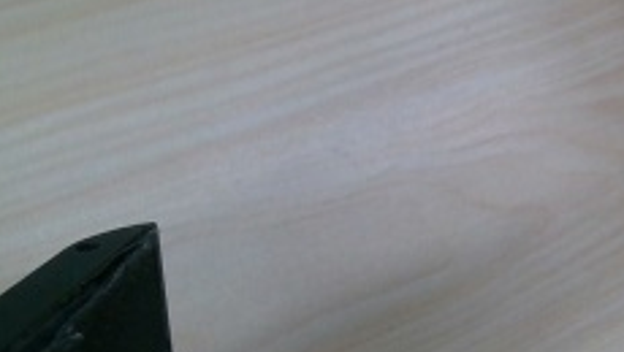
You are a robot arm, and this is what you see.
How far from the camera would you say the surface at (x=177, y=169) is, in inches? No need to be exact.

Estimated at 7 in.

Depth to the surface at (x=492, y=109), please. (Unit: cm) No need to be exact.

18 cm from the camera.

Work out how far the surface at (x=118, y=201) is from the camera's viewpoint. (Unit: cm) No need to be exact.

18 cm.

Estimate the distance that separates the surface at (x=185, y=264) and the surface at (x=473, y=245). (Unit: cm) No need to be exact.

Straight line: 8 cm.

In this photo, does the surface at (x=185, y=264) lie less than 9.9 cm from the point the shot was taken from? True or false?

False.

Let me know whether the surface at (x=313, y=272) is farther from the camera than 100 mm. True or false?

True.

